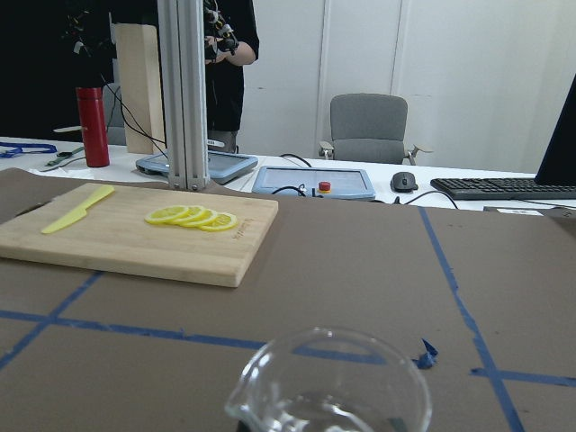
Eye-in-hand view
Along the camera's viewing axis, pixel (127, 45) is 1.27 m out.
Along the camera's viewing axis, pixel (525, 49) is 2.30 m out.
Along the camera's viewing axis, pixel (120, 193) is 0.66 m out.
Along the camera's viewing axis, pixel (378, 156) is 2.32 m out.
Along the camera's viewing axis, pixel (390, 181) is 1.19 m out.
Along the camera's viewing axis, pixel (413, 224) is 0.64 m out.
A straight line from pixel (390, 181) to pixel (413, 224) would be 0.58 m long.
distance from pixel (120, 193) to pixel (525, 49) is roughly 2.44 m
